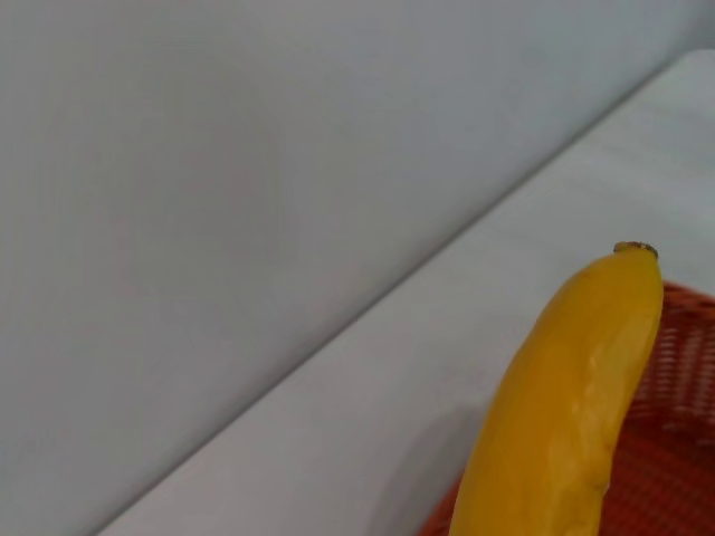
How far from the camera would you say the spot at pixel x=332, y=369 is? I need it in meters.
approximately 0.521 metres

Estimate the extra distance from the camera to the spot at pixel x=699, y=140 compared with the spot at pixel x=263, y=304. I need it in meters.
approximately 0.165 metres

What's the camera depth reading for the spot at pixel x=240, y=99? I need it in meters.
approximately 0.393 metres

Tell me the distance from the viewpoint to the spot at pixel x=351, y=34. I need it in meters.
approximately 0.428 metres

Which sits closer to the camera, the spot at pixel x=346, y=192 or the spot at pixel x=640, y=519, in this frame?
the spot at pixel x=640, y=519

